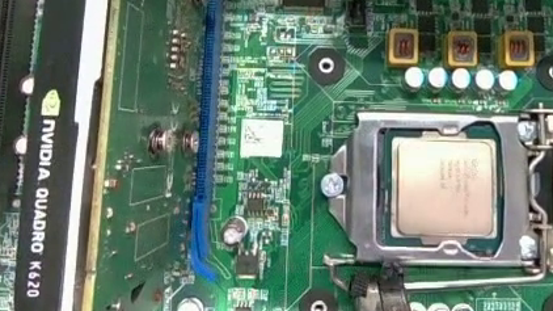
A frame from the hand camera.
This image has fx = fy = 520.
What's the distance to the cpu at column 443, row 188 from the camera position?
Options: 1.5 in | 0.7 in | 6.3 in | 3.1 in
6.3 in
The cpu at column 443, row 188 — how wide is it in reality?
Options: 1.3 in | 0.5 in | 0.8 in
1.3 in
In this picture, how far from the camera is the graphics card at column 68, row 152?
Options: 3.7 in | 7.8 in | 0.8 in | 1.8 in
3.7 in
